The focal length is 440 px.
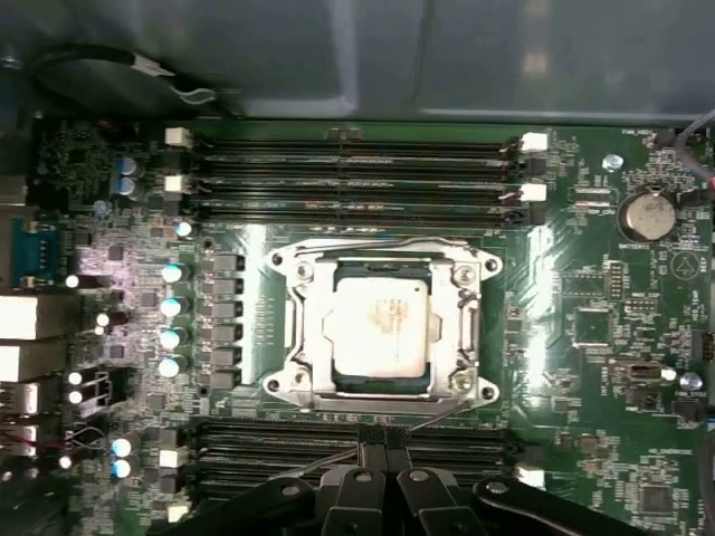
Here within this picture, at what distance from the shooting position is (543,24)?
0.405 feet

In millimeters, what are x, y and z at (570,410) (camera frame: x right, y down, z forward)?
(93, 60, 192)

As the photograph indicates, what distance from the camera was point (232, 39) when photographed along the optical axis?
0.142 metres

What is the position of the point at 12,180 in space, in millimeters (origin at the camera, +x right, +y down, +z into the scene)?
(-139, -38, 176)

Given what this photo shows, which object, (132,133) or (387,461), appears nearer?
(387,461)

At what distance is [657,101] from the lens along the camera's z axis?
17.2cm

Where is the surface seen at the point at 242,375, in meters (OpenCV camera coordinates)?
(-0.051, 0.046, 0.198)

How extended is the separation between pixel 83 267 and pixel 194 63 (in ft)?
0.354

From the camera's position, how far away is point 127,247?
201 mm

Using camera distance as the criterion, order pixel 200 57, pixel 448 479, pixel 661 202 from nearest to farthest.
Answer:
pixel 448 479 → pixel 200 57 → pixel 661 202

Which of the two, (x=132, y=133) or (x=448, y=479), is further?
(x=132, y=133)

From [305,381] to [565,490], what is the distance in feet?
0.407

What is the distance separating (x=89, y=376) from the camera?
194mm

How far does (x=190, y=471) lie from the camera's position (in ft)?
0.621

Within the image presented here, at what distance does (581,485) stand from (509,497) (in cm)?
11.8

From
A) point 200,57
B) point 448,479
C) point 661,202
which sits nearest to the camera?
point 448,479

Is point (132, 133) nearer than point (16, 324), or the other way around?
point (16, 324)

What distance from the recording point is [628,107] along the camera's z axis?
17.8cm

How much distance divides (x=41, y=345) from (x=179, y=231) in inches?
2.92

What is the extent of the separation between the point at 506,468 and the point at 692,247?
12.6 cm

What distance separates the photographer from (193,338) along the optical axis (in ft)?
0.652

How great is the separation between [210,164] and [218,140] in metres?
0.012

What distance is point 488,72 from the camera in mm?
153
